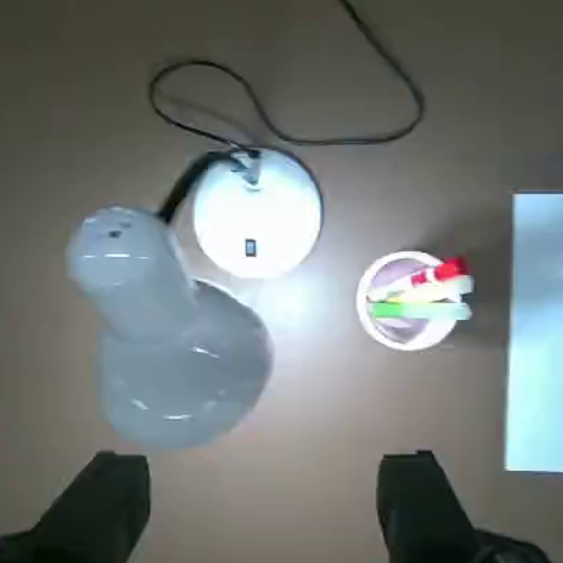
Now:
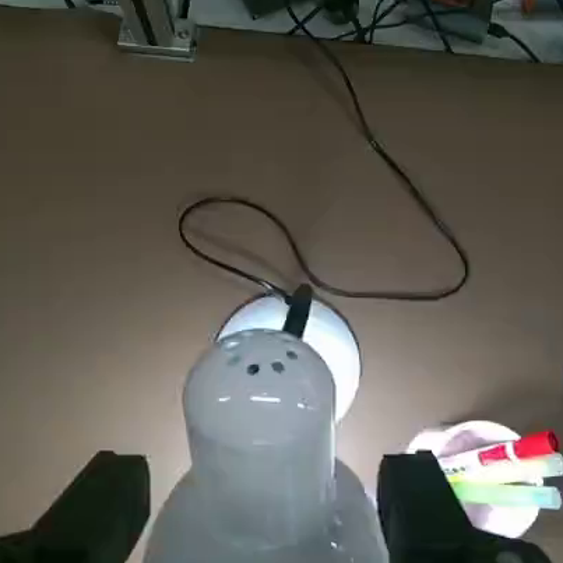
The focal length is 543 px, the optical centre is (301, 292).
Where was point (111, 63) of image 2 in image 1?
out of view
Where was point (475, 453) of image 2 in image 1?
[409, 277]
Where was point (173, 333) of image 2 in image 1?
[160, 192]
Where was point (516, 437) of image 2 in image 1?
[438, 264]
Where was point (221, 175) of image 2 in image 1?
[183, 37]
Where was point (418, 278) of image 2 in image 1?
[374, 121]
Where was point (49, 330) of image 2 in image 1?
[60, 199]
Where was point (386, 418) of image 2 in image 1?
[347, 251]
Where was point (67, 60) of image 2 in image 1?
out of view
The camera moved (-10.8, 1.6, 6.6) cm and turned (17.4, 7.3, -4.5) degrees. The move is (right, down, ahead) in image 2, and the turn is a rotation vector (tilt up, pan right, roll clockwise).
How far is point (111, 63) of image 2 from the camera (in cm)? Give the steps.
In image 1: out of view, so can't triangulate
Depth: about 57.9 cm
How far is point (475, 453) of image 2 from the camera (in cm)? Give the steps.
In image 1: (409, 277)
Lens distortion: small
With the camera's turn undone = (409, 277) rotated by (-17.4, -7.3, 4.5) degrees = (335, 451)
Disparity in x = 335 - 475 = -140 px
Pixels from centre = 335 - 301 = 34 px
Depth = (focal length * move right - pixels from centre * move ahead) / disparity = (543 * (-10.8) - 34 * 6.6) / (-140) = (-5864.4 - 224.4) / (-140) = -6088.8 / (-140) = 43.5 cm
